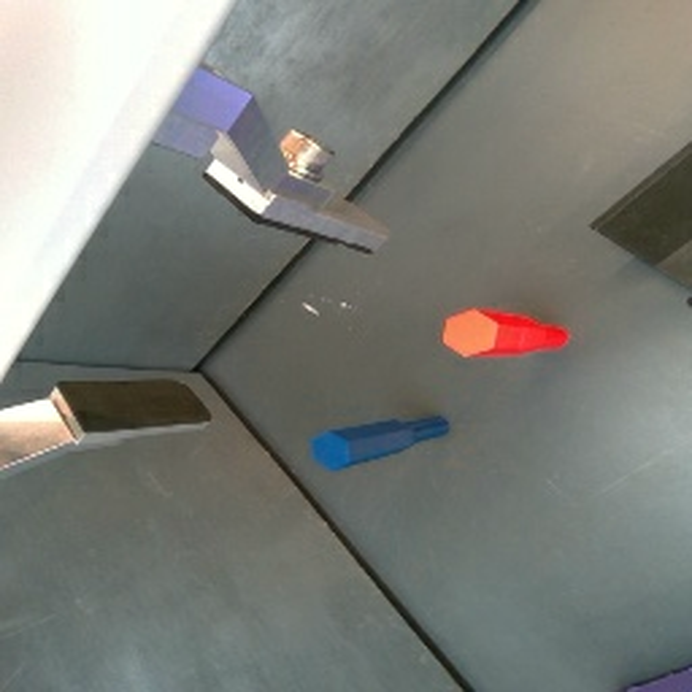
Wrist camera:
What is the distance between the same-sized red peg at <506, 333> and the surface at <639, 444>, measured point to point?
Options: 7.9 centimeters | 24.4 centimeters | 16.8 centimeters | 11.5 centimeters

11.5 centimeters

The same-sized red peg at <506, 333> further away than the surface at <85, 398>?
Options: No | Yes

Yes

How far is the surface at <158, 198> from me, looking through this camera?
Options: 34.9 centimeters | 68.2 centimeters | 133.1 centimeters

34.9 centimeters

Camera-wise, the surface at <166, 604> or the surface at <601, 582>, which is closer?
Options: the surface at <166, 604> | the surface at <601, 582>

the surface at <601, 582>

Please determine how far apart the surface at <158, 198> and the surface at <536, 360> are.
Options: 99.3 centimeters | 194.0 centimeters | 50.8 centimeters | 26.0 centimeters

26.0 centimeters

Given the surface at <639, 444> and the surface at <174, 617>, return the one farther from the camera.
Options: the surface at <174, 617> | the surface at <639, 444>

the surface at <174, 617>

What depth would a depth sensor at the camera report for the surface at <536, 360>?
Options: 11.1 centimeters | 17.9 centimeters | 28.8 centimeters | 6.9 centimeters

28.8 centimeters

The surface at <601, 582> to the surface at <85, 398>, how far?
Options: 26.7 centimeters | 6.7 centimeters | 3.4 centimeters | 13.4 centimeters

26.7 centimeters

